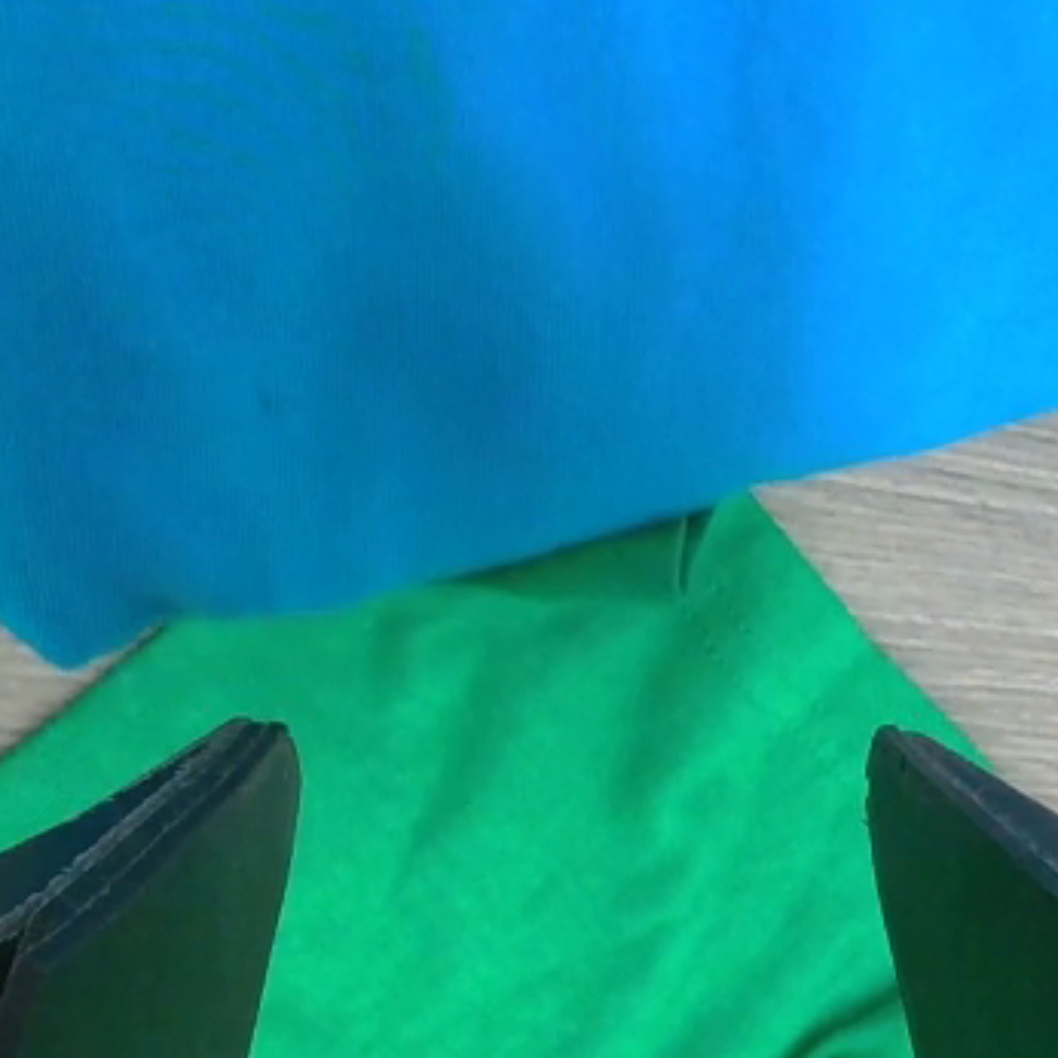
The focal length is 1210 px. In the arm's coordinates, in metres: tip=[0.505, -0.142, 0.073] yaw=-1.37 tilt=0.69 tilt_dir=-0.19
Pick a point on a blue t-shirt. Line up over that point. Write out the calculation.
Blue t-shirt: pixel (319, 230)
Where the gripper would land: (492, 643)
Gap right in the image ≈ -0.028 m
Gap up in the image ≈ 0.061 m
Image right, in the arm's axes = (cos(yaw), sin(yaw)) = (cos(-1.37), sin(-1.37)) = (0.199, -0.980)
Image up, in the arm's axes = (-sin(yaw), cos(yaw)) = (0.980, 0.199)
Move = gap right × image right + gap up × image up = -0.028 × (0.199, -0.980) + 0.061 × (0.980, 0.199) = (0.054, 0.040) m
New position = tip + move = (0.505, -0.142) + (0.054, 0.040) = (0.559, -0.102) m
Distance to move = √(0.054² + 0.040²) = 0.067 m
Lined up already (within 0.02 m)? 0.067 ≥ 0.02, so no
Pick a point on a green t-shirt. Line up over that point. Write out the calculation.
Green t-shirt: pixel (579, 1056)
Where the gripper would land: (492, 643)
Gap right in the image ≈ 0.016 m
Gap up in the image ≈ -0.082 m
Image right, in the arm's axes = (cos(yaw), sin(yaw)) = (cos(-1.37), sin(-1.37)) = (0.199, -0.980)
Image up, in the arm's axes = (-sin(yaw), cos(yaw)) = (0.980, 0.199)
Move = gap right × image right + gap up × image up = 0.016 × (0.199, -0.980) + (-0.082) × (0.980, 0.199) = (-0.077, -0.032) m
New position = tip + move = (0.505, -0.142) + (-0.077, -0.032) = (0.428, -0.174) m
Distance to move = √((-0.077)² + (-0.032)²) = 0.083 m
Lined up already (within 0.02 m)? 0.083 ≥ 0.02, so no
